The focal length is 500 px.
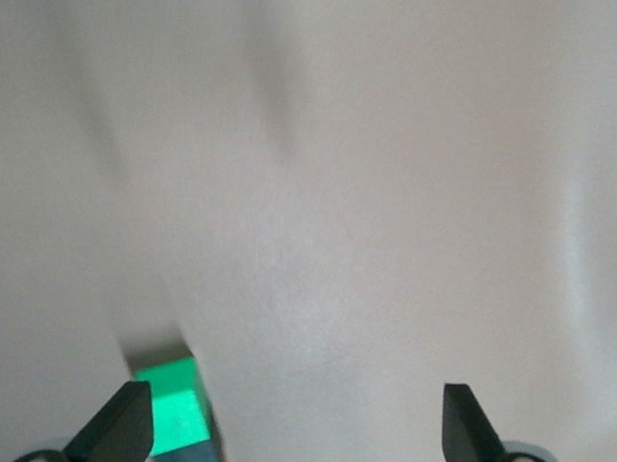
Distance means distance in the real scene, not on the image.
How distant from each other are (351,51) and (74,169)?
0.530ft

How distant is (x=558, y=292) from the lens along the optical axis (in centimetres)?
34.4

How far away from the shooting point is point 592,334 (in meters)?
0.363

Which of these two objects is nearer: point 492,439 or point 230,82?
point 492,439

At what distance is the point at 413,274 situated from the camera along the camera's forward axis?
318 millimetres

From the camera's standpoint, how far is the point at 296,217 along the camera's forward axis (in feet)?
0.973

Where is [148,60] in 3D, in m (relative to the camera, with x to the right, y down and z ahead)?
(-0.082, -0.087, 0.255)

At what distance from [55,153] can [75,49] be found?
5.4 centimetres

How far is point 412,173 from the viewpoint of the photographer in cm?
29.9

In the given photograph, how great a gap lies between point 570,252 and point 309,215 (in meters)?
0.188

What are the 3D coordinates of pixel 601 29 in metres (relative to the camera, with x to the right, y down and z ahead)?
(0.181, -0.124, 0.294)

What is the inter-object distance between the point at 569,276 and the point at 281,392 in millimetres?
216

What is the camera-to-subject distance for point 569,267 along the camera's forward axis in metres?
0.339

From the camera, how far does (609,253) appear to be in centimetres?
34.2

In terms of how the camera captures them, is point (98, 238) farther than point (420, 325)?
No

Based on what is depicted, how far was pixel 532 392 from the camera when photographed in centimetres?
36.5

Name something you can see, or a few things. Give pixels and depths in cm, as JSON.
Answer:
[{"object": "green cube", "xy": [181, 416], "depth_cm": 28.2}]

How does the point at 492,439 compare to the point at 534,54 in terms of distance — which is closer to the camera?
the point at 492,439
